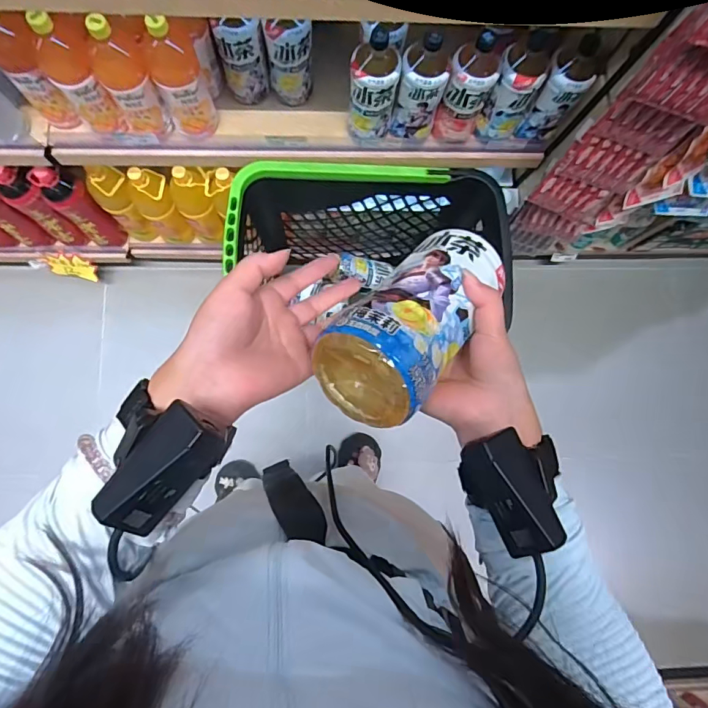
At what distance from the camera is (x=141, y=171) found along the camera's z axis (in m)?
0.996

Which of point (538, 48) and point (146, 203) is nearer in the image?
point (538, 48)

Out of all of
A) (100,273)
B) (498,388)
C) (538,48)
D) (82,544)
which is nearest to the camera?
(82,544)

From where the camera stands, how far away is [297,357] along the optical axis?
0.330m

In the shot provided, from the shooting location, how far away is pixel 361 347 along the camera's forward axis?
11.25 inches

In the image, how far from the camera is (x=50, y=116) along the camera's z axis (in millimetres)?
865

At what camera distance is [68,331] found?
1582 mm

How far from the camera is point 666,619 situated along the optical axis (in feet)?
5.595

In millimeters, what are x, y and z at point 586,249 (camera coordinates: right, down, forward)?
(716, -321, 1383)

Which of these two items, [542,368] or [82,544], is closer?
[82,544]

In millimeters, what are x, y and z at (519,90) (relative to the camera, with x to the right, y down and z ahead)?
(293, -465, 794)

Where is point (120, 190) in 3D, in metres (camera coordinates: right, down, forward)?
(-0.538, -0.376, 1.035)

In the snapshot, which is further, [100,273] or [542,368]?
[542,368]

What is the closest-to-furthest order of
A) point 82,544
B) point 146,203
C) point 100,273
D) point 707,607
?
point 82,544 < point 146,203 < point 100,273 < point 707,607

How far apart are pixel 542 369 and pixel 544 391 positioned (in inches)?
4.58

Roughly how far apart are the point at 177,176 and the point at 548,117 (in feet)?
2.568

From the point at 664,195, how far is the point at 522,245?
1.202 feet

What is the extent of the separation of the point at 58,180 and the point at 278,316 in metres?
0.965

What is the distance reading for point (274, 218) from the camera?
1.073 meters

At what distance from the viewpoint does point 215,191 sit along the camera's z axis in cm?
103.3

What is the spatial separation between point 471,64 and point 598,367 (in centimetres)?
154.7

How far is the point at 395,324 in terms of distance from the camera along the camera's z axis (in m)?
0.288

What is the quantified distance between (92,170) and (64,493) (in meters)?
0.984
